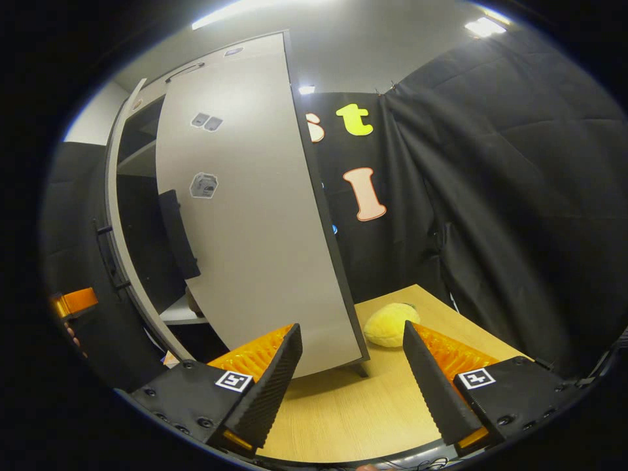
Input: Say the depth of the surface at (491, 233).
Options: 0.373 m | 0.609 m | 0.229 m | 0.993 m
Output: 0.609 m
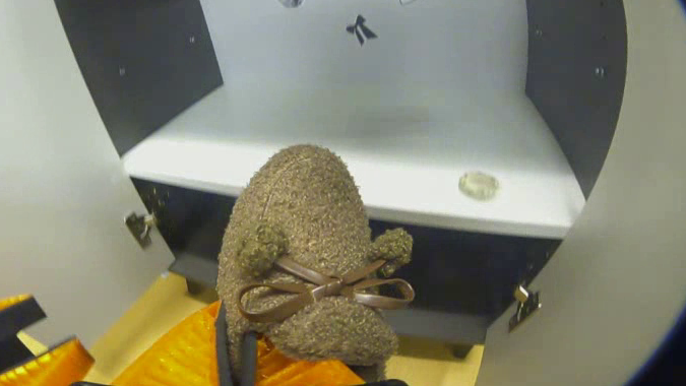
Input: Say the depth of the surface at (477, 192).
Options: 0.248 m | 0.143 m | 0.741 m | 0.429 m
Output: 0.248 m
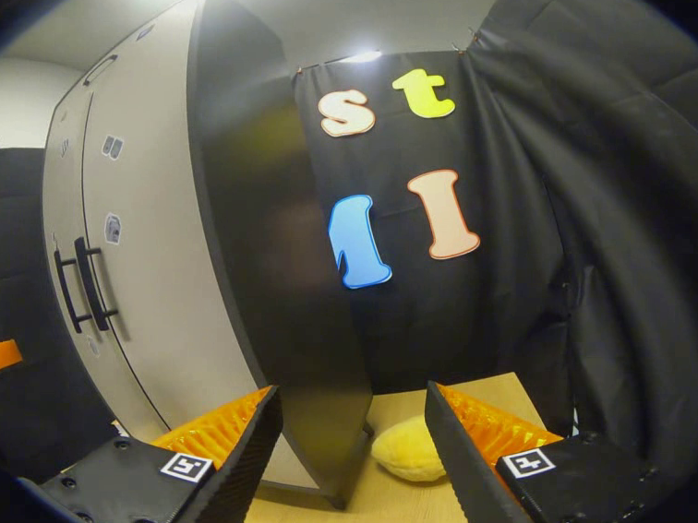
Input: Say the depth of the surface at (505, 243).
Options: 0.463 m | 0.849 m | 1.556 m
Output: 0.849 m
